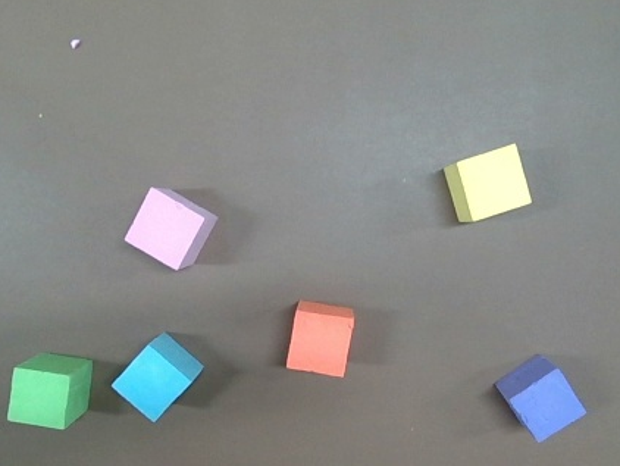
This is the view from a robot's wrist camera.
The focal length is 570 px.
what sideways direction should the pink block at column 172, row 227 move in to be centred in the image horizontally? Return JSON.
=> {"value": "right"}
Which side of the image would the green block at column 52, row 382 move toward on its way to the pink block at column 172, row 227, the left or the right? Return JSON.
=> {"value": "right"}
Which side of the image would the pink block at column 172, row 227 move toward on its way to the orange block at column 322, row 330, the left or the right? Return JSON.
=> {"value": "right"}
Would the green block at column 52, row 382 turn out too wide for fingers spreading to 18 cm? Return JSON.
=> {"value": false}
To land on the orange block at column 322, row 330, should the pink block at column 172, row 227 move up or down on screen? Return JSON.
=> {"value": "down"}
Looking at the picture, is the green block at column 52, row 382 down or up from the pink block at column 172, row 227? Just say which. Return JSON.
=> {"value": "down"}
